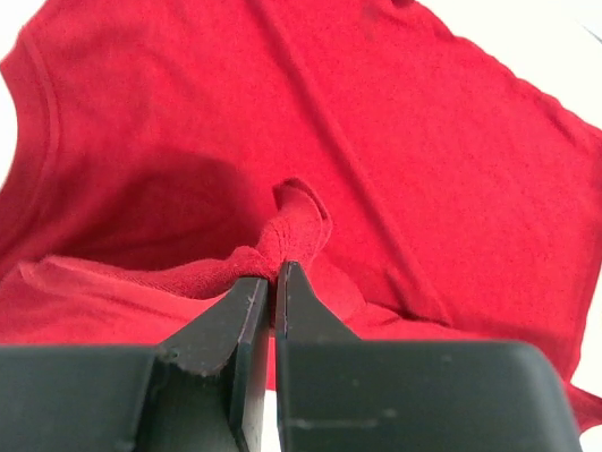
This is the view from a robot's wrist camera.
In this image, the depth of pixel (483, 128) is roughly 43.5cm.
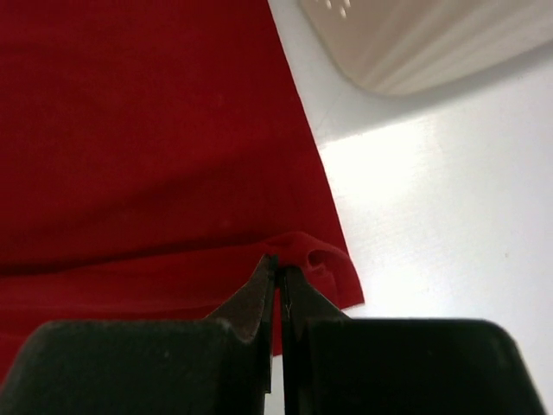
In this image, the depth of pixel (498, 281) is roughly 23.2cm.
